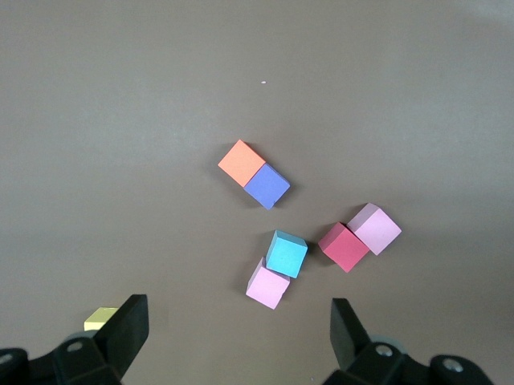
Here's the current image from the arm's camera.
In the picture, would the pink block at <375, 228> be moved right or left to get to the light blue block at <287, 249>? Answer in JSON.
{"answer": "left"}
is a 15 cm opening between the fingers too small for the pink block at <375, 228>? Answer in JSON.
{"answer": false}
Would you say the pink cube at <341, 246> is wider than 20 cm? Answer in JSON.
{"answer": false}
